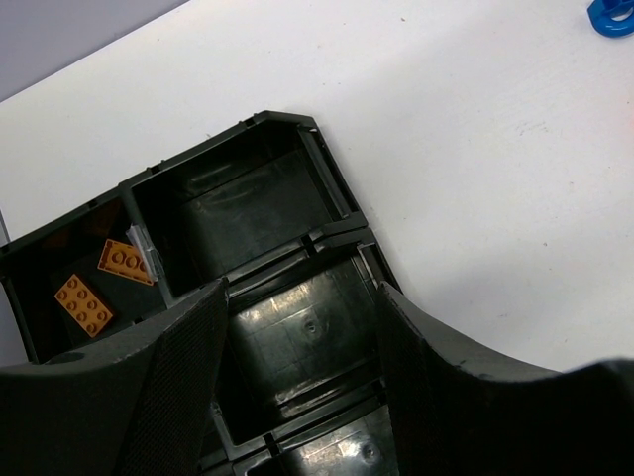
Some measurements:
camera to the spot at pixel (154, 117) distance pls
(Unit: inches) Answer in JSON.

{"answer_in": 16.7}

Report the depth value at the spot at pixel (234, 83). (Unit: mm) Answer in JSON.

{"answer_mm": 418}

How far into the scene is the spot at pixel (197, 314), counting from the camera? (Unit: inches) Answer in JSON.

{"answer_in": 4.5}

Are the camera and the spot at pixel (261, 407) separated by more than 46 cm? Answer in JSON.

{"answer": false}

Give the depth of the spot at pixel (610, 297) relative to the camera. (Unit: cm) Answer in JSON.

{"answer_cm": 34.4}

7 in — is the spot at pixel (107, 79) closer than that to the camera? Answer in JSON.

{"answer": false}

